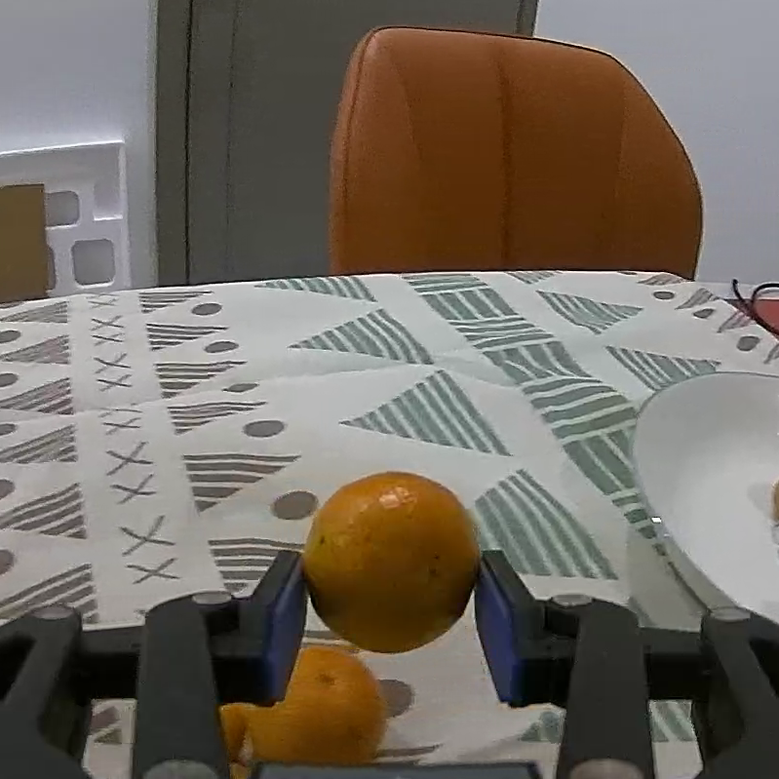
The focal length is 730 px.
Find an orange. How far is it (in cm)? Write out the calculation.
Location: (389, 547)
Edge pixels: (369, 476), (414, 647)
Span in pixels = √((414 - 369)² + (647 - 476)²) = 177 px
Physical span ≈ 3.6 cm
Distance = focal length · physical span / span in pixels = 730 · 3.6 / 177 = 14.8 cm
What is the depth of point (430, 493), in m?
0.14
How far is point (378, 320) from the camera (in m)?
0.45
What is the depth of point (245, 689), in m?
0.10
